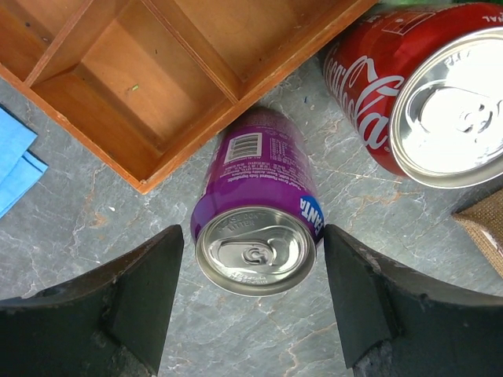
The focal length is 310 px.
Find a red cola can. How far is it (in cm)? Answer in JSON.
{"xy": [413, 74], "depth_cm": 9.3}
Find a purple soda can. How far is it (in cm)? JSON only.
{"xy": [257, 219], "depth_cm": 12.2}
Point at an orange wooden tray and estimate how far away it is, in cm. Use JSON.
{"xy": [142, 78], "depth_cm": 20.3}
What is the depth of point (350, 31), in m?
0.158
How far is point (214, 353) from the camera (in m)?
0.380
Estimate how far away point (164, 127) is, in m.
0.222
